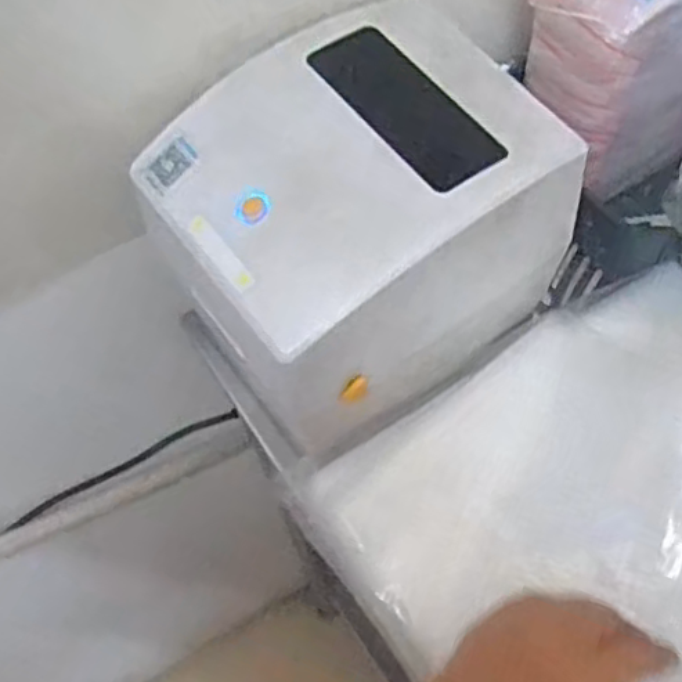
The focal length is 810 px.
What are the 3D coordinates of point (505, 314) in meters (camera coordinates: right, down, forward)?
(0.108, -0.017, 0.524)

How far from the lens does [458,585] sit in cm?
45.8

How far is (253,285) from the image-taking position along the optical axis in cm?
43.4

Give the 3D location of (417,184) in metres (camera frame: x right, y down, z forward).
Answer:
(0.041, -0.081, 0.432)

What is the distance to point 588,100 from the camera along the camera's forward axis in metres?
0.54

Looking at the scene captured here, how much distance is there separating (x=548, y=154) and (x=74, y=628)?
0.85 m

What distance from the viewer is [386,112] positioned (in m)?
0.46

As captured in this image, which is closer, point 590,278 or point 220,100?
point 220,100

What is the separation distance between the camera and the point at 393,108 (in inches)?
18.12

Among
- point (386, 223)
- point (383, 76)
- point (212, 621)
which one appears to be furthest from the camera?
point (212, 621)

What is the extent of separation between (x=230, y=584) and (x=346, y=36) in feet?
3.02

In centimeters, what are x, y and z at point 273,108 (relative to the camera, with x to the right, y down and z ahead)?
(-3.6, -12.6, 46.9)

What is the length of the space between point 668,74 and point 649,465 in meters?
0.27

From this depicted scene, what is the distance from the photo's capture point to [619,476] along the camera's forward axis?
1.509 feet

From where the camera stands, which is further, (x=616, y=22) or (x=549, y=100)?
(x=549, y=100)

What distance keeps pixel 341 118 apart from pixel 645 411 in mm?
243

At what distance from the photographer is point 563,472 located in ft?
1.56

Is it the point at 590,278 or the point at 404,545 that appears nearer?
the point at 404,545

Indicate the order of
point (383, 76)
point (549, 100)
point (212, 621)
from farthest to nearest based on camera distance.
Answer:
point (212, 621) > point (549, 100) > point (383, 76)

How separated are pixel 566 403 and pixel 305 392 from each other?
16.8 centimetres

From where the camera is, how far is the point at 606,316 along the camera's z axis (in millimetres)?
533

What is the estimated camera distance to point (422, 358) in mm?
489

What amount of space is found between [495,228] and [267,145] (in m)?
0.13
